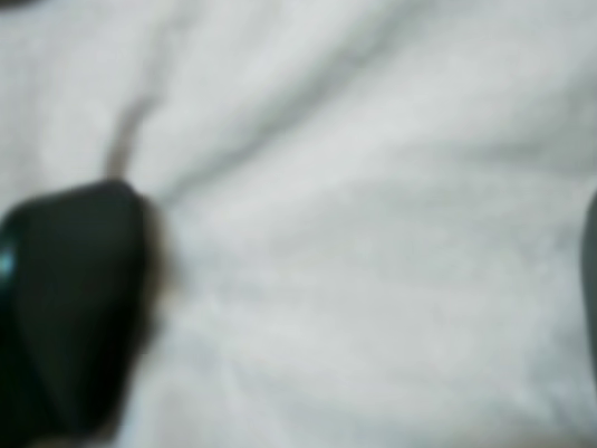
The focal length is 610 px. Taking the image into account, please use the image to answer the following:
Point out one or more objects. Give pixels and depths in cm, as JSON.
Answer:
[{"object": "cloth", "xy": [423, 77], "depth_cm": 9.5}]

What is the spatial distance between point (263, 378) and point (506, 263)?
0.130 ft

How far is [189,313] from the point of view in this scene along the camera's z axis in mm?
94

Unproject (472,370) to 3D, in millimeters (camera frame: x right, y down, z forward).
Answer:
(25, 21, 85)

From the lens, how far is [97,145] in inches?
4.01

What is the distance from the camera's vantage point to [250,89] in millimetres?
98

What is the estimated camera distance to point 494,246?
88mm

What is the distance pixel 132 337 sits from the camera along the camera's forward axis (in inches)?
3.70

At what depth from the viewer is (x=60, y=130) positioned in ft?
0.343

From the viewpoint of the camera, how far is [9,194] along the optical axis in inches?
4.08

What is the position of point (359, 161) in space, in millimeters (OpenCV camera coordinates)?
(10, -9, 93)

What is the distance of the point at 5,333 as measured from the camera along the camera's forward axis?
2.83 inches

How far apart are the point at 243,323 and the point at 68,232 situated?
0.090 ft

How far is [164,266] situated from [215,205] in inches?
0.48
